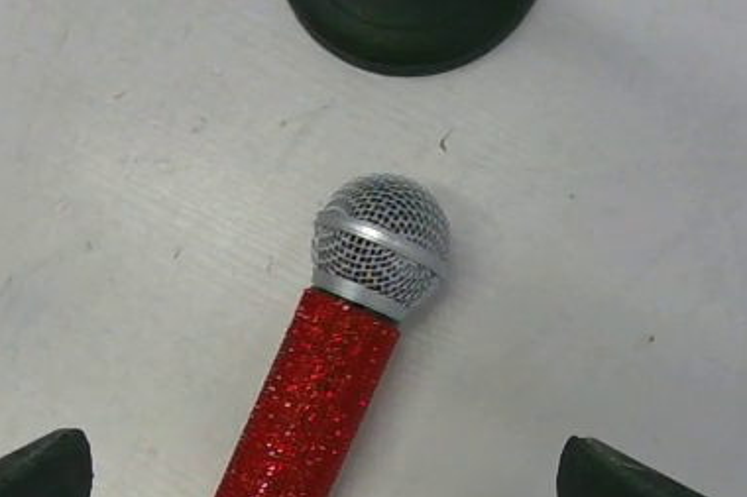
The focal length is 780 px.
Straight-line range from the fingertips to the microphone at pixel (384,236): 12.5 centimeters.
